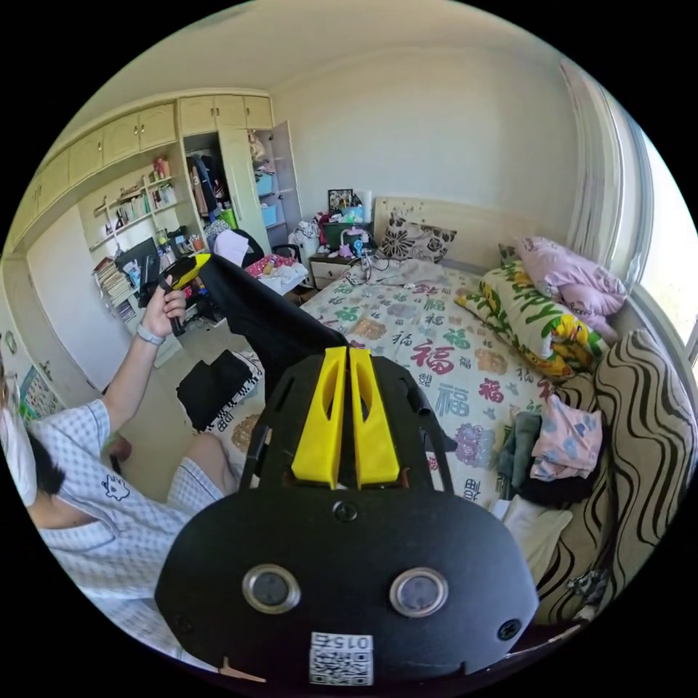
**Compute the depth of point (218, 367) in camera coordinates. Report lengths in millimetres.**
891

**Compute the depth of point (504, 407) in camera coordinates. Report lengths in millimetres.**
717

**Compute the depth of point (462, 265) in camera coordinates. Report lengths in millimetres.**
1776

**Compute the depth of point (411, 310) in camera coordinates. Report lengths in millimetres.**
1284

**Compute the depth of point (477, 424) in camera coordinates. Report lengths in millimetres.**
681

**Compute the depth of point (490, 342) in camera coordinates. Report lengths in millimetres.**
1017

